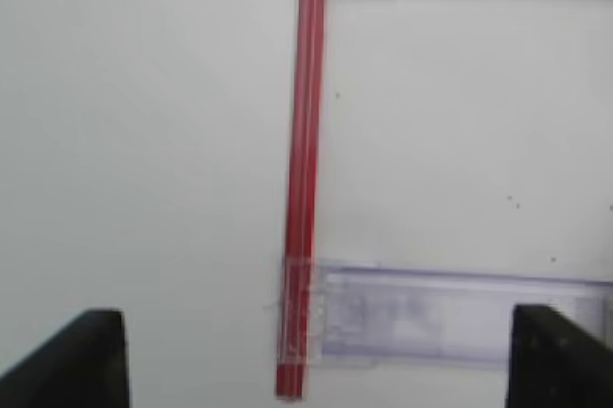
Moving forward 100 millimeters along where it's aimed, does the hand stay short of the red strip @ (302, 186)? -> Yes.
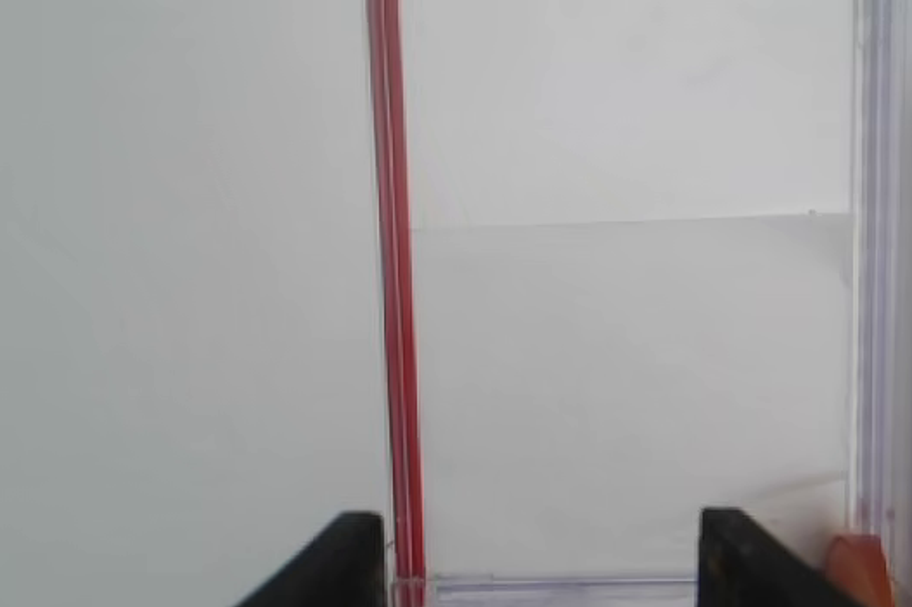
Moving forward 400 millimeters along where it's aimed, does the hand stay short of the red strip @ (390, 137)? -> No.
